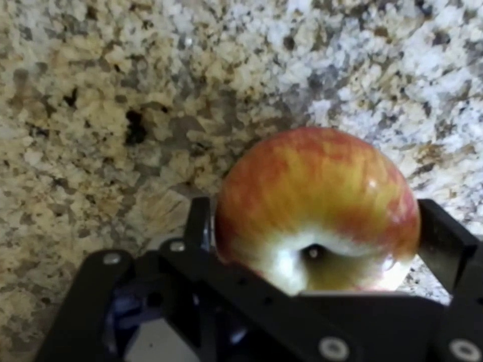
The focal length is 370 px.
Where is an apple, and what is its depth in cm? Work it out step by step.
Position in the image: (317, 217)
Opposite edges: (215, 215), (417, 205)
Size in pixels = √((417 − 215)² + (215 − 205)²) = 202 px
Actual size ≈ 7.4 cm
Distance from the camera = focal length × actual size / size in pixels = 370 × 7.4 / 202 = 13.6 cm
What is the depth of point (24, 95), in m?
0.185
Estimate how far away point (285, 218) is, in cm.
12.6
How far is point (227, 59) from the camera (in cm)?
17.3
